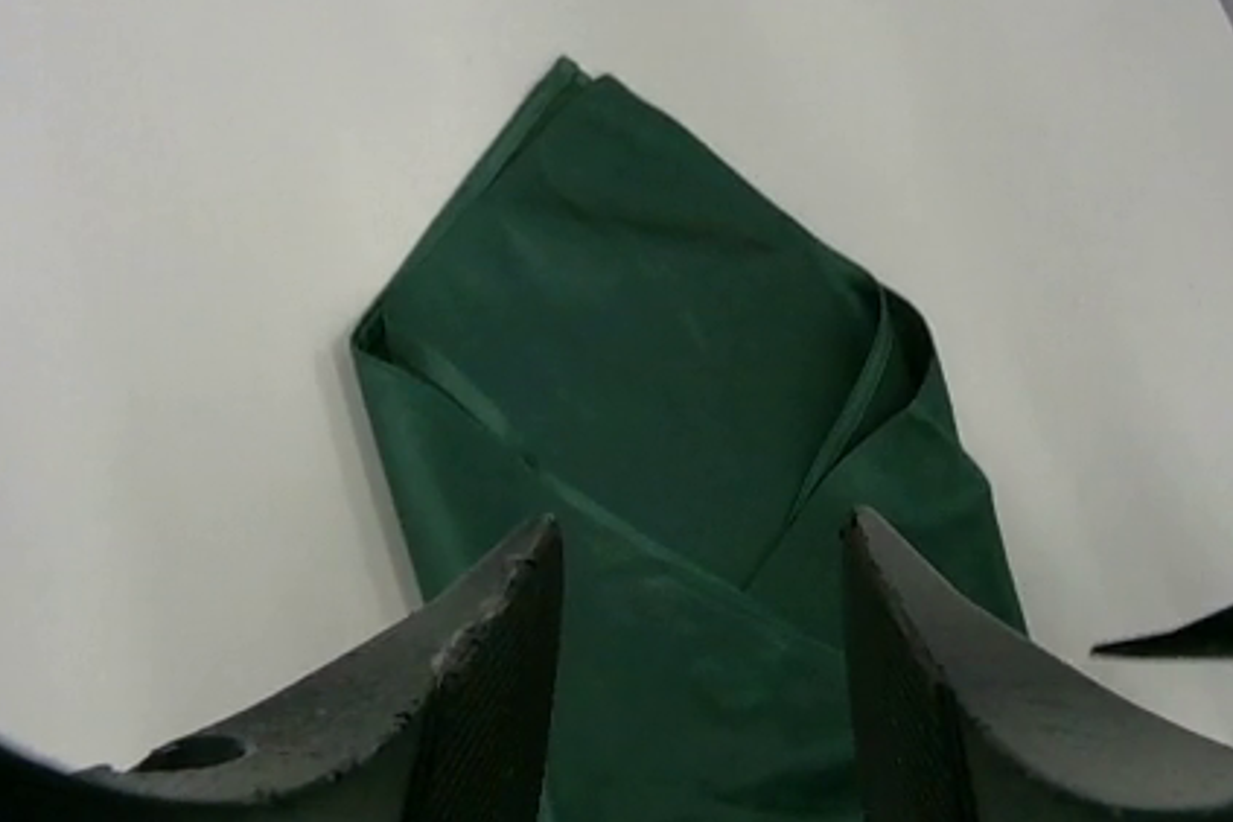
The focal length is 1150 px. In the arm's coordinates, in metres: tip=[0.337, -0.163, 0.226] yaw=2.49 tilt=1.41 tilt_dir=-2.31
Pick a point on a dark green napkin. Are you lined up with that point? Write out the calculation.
Dark green napkin: pixel (613, 342)
Spot straight below the gripper: (329, 792)
Offset right in the image ~ 0.075 m
Offset up in the image ~ 0.163 m
Image right, in the arm's axes = (cos(yaw), sin(yaw)) = (cos(2.49), sin(2.49)) = (-0.795, 0.606)
Image up, in the arm's axes = (-sin(yaw), cos(yaw)) = (-0.606, -0.795)
Move = offset right * image right + offset up * image up = 0.075 * (-0.795, 0.606) + 0.163 * (-0.606, -0.795) = (-0.158, -0.084) m
New position = tip + move = (0.337, -0.163) + (-0.158, -0.084) = (0.179, -0.247) m
Distance to move = sqrt((-0.158)**2 + (-0.084)**2) = 0.179 m
Lined up (within 0.02 m)? 0.179 >= 0.02, so no
